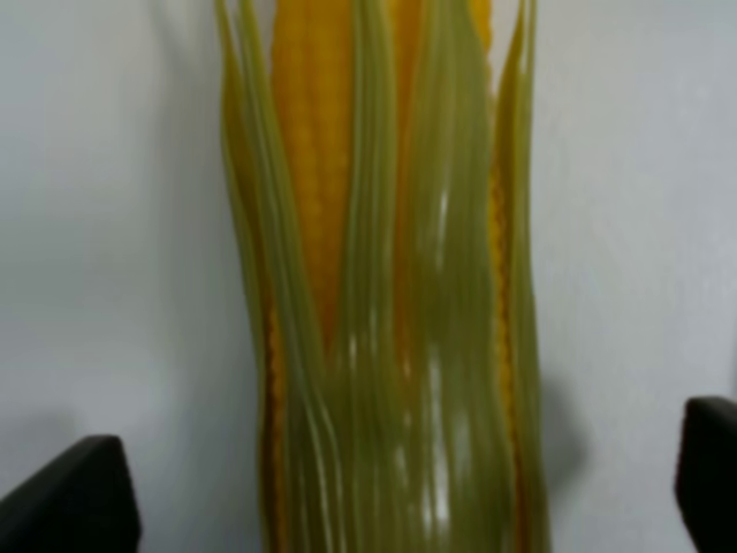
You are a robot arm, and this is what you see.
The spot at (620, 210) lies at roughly 14.7 cm from the camera.
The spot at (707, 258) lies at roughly 14.8 cm from the camera.
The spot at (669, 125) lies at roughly 14.8 cm from the camera.
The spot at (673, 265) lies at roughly 14.7 cm from the camera.
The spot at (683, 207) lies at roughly 14.8 cm from the camera.
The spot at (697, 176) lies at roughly 14.8 cm from the camera.
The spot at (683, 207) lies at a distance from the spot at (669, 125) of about 1.8 cm.
